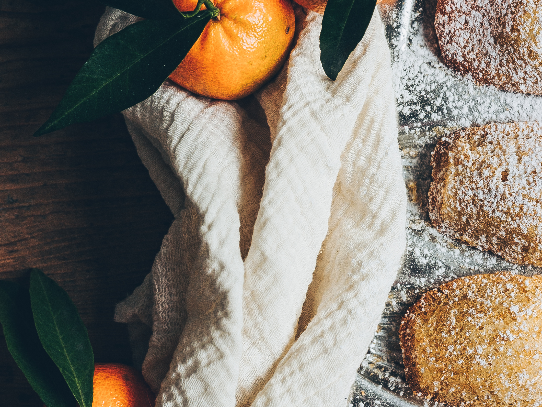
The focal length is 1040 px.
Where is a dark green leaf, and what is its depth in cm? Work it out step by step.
Location: (127, 68)
Edge pixels: (35, 135), (208, 11)
Size in the image = √((208 - 35)² + (135 - 11)²) = 213 px
Actual size ≈ 6.8 cm
Distance = focal length · actual size / size in the image = 1040 · 6.8 / 213 = 33.2 cm
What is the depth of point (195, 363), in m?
0.357
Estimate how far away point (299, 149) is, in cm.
35.5
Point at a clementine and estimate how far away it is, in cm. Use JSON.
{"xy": [233, 28], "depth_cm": 34.3}
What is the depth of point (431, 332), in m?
0.369
